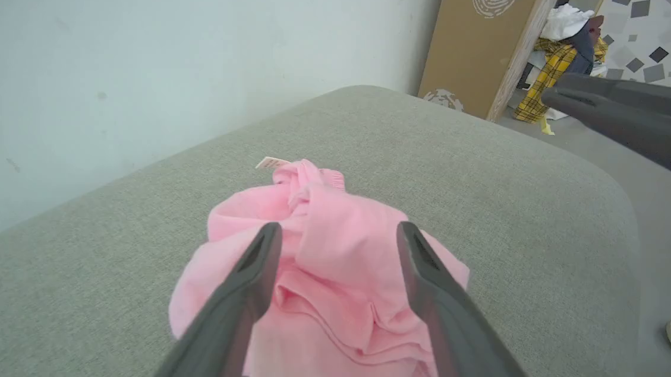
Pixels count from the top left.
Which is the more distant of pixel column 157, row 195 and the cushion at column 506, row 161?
I think the cushion at column 506, row 161.
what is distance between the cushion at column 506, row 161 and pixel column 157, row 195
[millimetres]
Around 402 millimetres.
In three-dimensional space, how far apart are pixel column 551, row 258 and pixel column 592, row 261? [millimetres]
About 44 millimetres.
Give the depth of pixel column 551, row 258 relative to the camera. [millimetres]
I'd estimate 253 millimetres.
